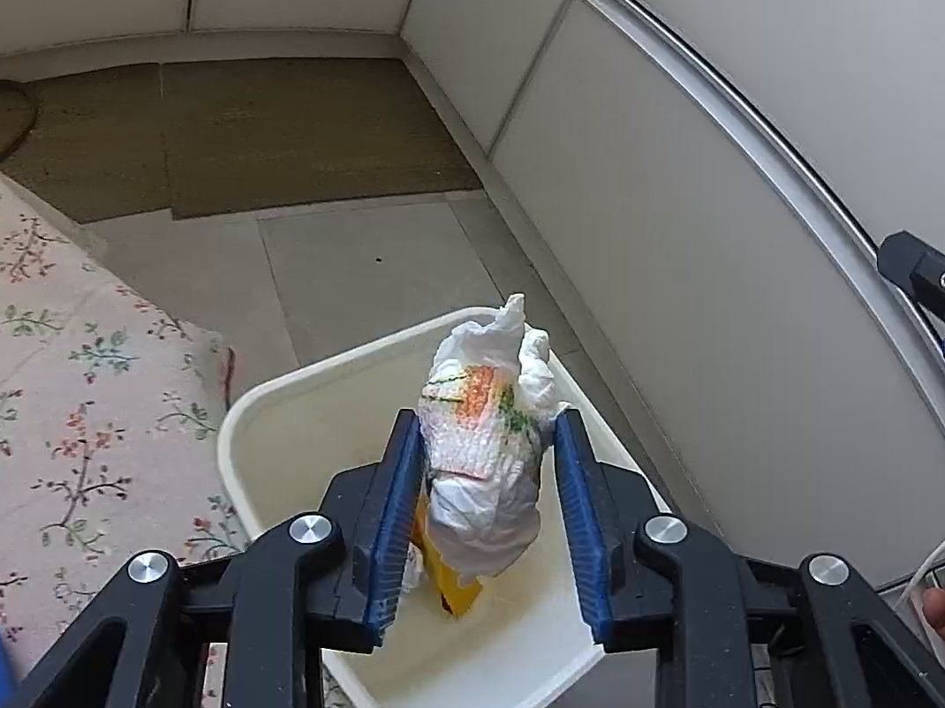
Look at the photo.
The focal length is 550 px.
- Work out how far the crumpled tissue wad at (490,469) is from the camera's viewpoint. [millimeters]
- 109 mm
- From this photo, how wide is the crumpled tissue wad at (490,469), in millimeters?
- 27 mm
